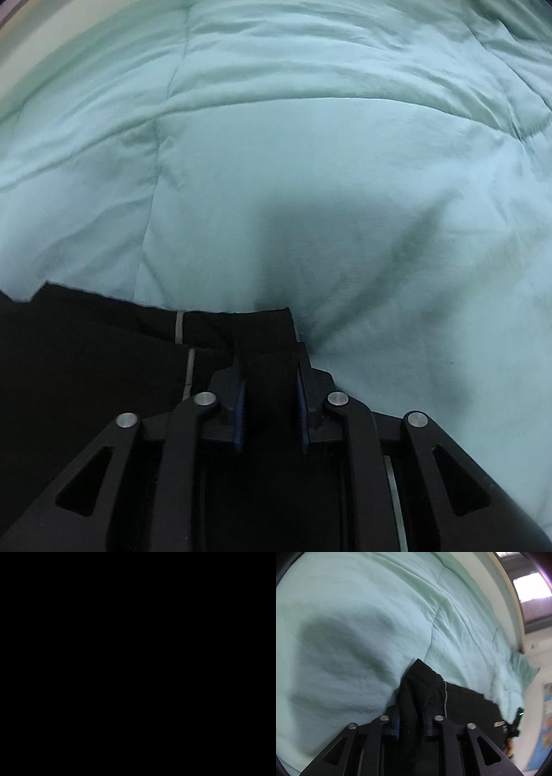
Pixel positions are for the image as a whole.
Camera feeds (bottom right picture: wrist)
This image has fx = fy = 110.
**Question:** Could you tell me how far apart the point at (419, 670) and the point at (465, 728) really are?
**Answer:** 8.1 cm

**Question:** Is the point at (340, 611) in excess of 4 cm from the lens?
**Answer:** yes

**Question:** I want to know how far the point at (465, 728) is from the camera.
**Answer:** I'd estimate 7.0 cm.

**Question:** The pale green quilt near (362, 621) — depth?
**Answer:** Close to 9.0 cm.

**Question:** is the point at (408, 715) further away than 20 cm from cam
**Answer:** no

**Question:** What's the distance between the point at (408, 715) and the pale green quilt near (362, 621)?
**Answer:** Somewhere around 10.2 cm.

